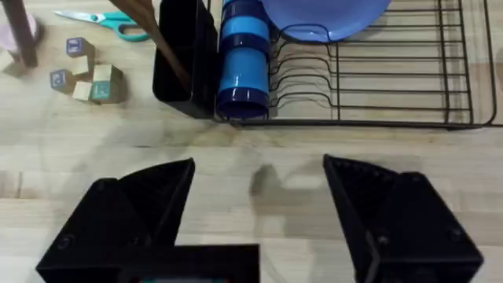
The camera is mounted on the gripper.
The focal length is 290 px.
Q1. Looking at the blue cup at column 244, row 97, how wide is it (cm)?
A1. 6.5 cm

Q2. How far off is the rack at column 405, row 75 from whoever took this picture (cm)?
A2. 45.5 cm

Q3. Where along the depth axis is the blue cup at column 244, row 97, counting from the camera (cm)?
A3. 37.7 cm

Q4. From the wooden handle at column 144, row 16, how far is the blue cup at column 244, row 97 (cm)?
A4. 14.9 cm

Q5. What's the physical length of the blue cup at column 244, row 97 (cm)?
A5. 10.7 cm

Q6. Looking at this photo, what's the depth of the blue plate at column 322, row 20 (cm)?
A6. 44.1 cm

